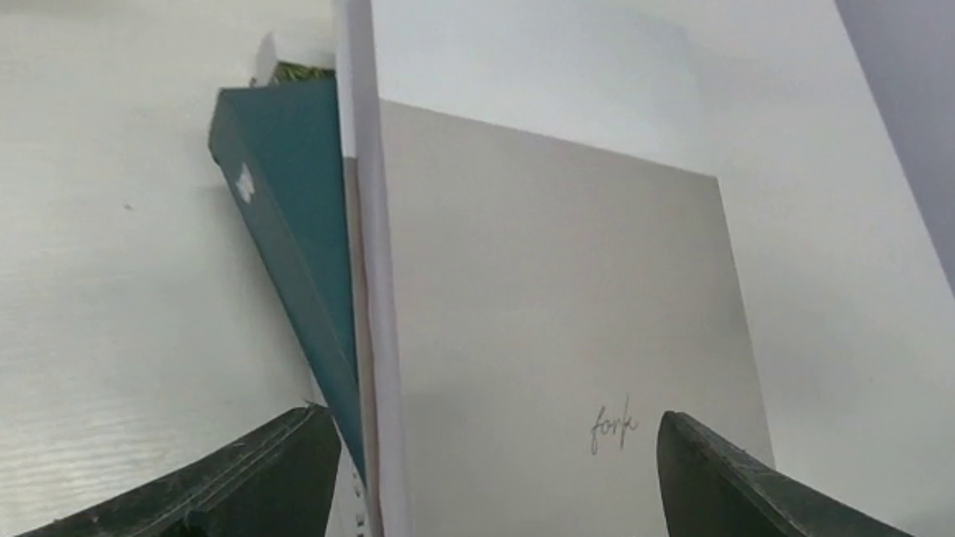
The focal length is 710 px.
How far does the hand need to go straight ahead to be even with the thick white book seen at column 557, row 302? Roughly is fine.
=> About 10 cm.
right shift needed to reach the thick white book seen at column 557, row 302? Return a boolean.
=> True
